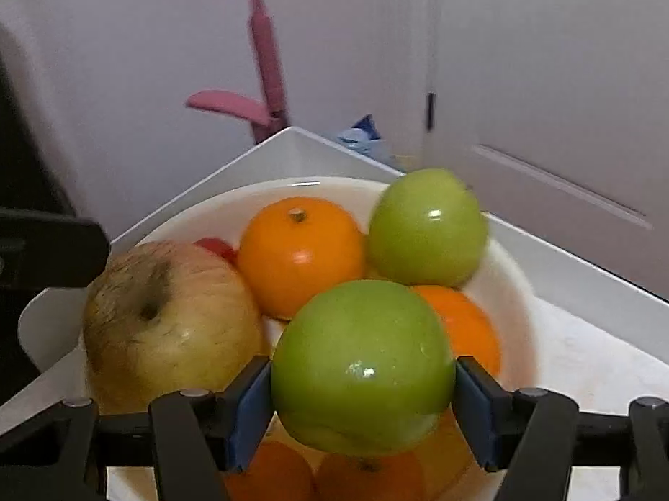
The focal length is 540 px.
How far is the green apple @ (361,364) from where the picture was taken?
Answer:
About 11.0 centimeters from the camera.
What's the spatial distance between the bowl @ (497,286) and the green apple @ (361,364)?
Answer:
They're about 13.9 centimeters apart.
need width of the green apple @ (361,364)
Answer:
4.1 centimeters wide.
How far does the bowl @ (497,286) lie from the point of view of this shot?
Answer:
It's about 23.4 centimeters away.
